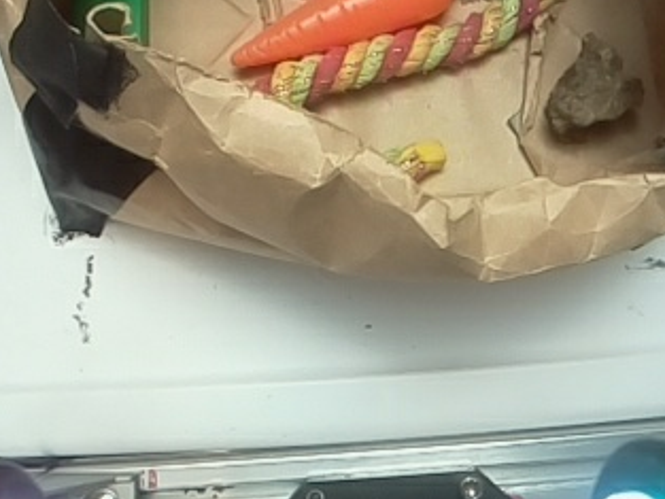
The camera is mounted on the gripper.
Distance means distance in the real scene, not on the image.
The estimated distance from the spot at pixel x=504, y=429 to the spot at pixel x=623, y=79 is 0.145 m.
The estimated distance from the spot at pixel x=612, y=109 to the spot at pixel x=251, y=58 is 0.142 m.
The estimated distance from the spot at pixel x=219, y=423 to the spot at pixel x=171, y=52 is 0.157 m.
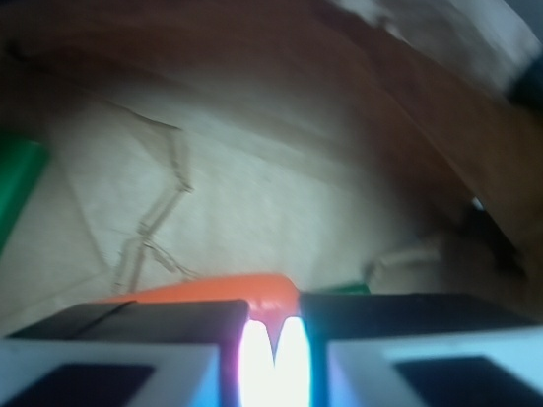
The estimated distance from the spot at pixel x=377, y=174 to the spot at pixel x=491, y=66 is 0.089 m.
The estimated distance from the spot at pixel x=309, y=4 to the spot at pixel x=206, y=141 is 0.076 m.
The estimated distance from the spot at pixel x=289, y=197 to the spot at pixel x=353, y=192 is 0.034 m.
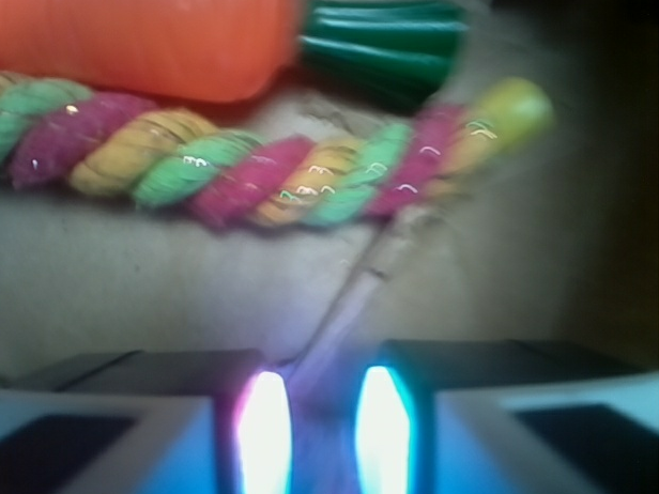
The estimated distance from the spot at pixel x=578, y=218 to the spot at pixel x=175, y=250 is 0.094 m.
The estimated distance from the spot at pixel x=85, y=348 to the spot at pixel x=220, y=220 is 0.036 m.
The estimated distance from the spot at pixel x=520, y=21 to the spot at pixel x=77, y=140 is 0.101 m.
